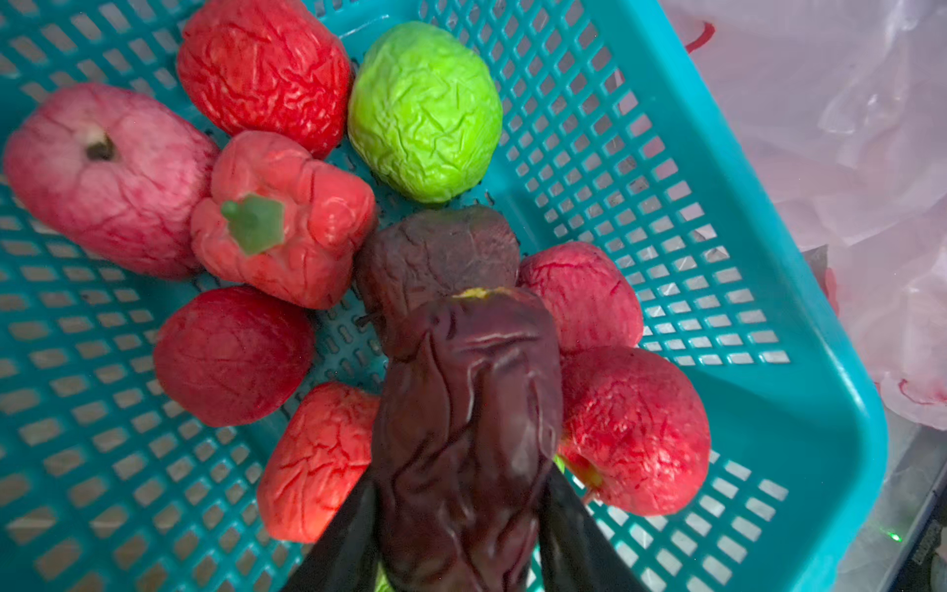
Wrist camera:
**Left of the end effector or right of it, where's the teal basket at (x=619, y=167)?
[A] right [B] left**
A

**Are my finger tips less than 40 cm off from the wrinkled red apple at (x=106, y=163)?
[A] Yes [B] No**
A

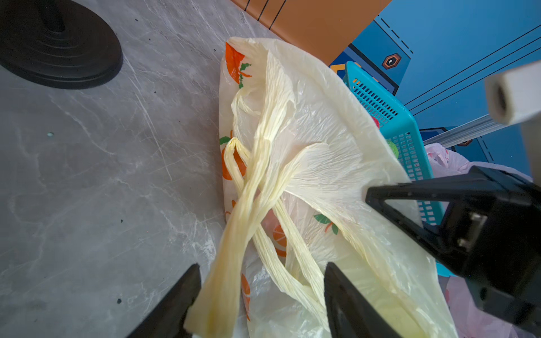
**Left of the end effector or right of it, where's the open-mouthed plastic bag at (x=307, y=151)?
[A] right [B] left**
A

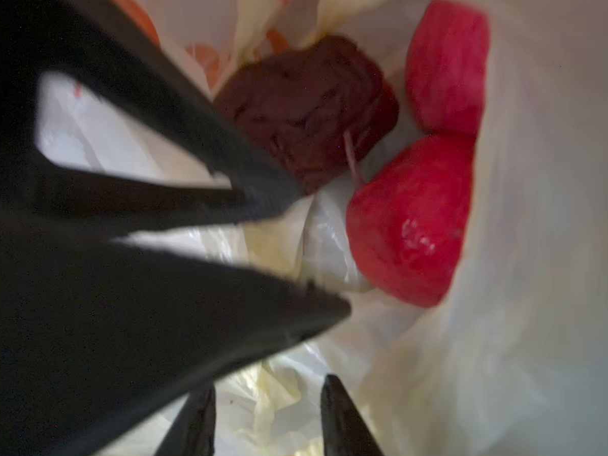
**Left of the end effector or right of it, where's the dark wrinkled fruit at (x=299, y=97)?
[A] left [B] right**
B

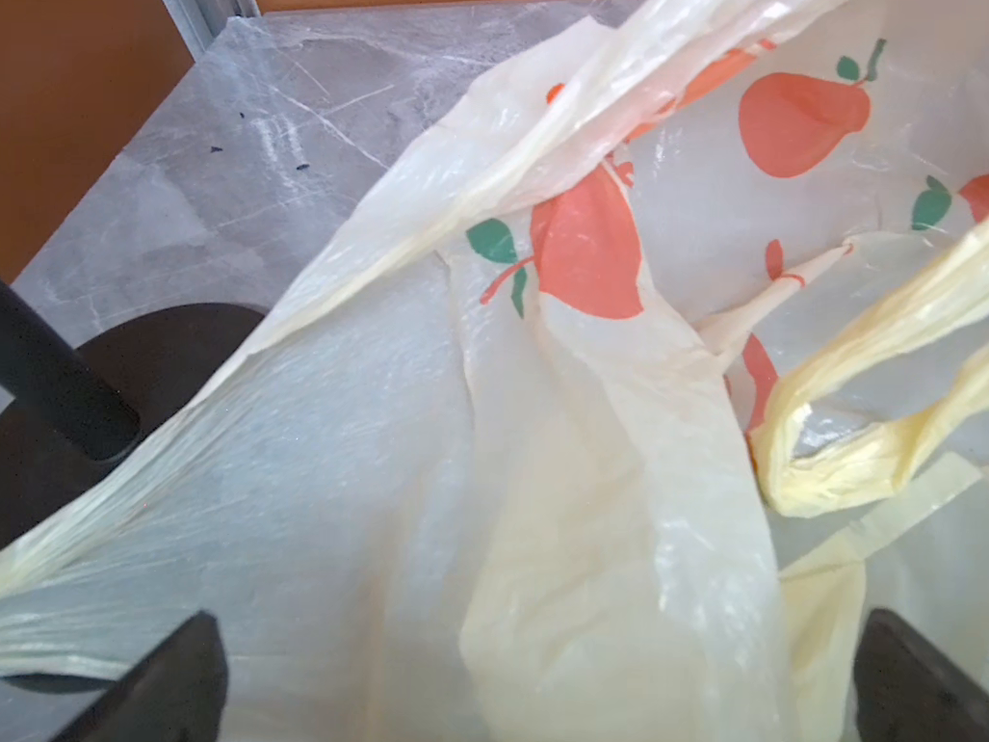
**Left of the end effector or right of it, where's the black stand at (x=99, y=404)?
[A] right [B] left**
B

